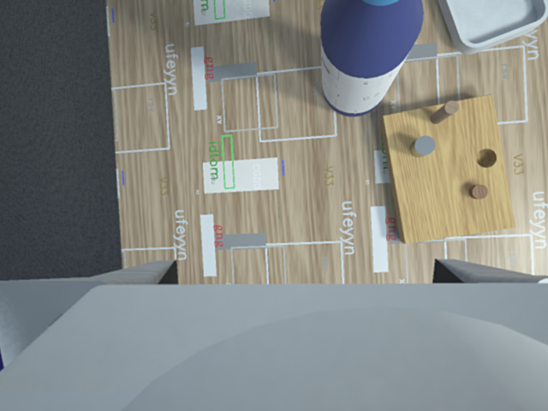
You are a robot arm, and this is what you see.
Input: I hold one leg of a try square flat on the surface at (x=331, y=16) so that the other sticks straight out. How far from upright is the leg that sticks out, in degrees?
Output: Approximately 67°.
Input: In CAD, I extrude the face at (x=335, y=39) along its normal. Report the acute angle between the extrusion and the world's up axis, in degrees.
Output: Approximately 67°.
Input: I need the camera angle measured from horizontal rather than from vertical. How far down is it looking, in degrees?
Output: Approximately 82°.
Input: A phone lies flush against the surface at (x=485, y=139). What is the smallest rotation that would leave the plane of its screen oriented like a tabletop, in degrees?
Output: Approximately 0°.
